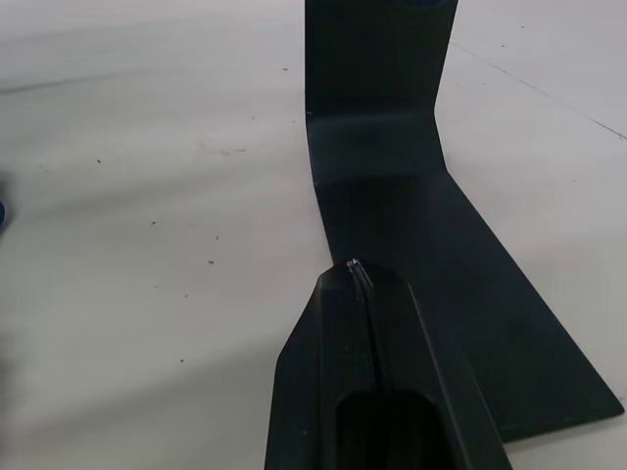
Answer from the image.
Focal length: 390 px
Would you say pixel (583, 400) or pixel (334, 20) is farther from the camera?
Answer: Pixel (334, 20).
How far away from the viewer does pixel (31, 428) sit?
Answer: 8.6 cm.
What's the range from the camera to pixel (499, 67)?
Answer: 24.1 cm.
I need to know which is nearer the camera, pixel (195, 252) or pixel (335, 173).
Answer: Pixel (195, 252).
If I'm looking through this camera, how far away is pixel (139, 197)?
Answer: 14.5 cm.
